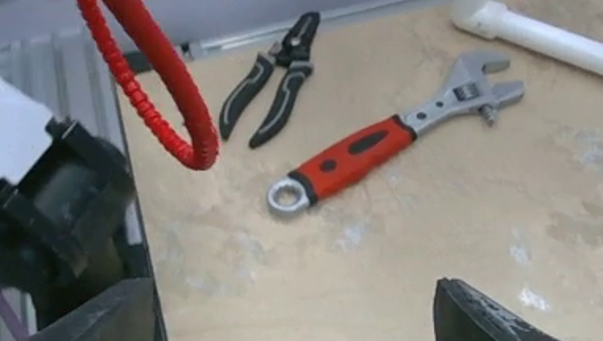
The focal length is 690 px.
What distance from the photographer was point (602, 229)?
1.659 feet

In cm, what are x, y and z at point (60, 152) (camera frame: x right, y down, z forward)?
(-13.4, -1.0, 38.0)

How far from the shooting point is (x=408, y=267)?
49.4 cm

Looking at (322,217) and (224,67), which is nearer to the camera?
(322,217)

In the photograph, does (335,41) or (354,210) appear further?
(335,41)

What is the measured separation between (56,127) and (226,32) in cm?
36.5

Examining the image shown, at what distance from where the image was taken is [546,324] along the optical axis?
0.461 metres

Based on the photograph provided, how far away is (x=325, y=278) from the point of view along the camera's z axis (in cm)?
49.2

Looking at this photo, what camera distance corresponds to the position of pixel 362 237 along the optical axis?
0.512 metres

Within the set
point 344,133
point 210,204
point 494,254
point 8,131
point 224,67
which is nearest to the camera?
point 8,131

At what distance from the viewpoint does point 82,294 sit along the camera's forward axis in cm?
42.8

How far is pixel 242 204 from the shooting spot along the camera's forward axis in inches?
21.14

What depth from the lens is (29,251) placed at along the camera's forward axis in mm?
371

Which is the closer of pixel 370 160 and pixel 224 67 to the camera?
pixel 370 160

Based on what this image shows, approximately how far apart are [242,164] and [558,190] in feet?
0.819

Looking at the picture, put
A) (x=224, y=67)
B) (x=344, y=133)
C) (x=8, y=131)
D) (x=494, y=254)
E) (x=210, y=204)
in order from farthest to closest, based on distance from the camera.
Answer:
(x=224, y=67), (x=344, y=133), (x=210, y=204), (x=494, y=254), (x=8, y=131)

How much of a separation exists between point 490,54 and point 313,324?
0.976 ft

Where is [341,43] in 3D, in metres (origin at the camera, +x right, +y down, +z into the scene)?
(0.038, -0.120, 0.651)

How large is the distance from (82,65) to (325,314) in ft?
1.122

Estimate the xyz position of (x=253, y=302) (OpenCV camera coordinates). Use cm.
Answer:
(-3.4, 9.3, 48.2)

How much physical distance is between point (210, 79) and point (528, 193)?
294 millimetres

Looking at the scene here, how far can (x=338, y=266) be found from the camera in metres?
0.498

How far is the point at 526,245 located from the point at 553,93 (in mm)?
162
